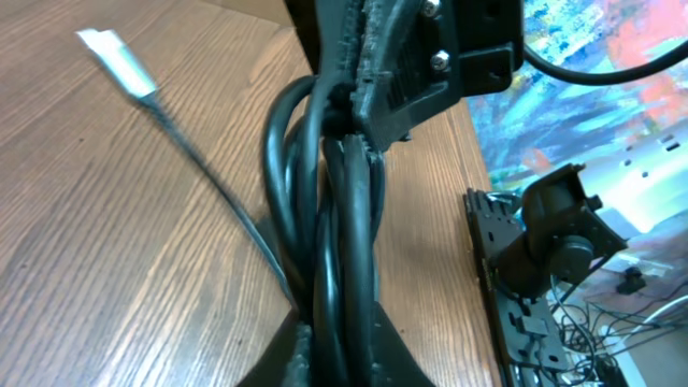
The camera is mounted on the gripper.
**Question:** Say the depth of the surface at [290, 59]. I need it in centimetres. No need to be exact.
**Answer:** Looking through the camera, the surface at [290, 59] is about 67cm away.

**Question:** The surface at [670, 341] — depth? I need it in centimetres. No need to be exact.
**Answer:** The surface at [670, 341] is at a depth of 122cm.

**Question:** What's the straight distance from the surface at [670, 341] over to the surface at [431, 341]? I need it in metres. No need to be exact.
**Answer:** The distance of the surface at [670, 341] from the surface at [431, 341] is about 1.40m.

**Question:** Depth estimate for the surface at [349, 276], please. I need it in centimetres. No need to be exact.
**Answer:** The range from the camera to the surface at [349, 276] is 7cm.

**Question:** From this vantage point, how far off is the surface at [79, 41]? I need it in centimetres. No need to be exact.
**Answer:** In this image, the depth of the surface at [79, 41] is roughly 54cm.

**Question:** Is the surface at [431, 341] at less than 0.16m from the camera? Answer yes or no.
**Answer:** no

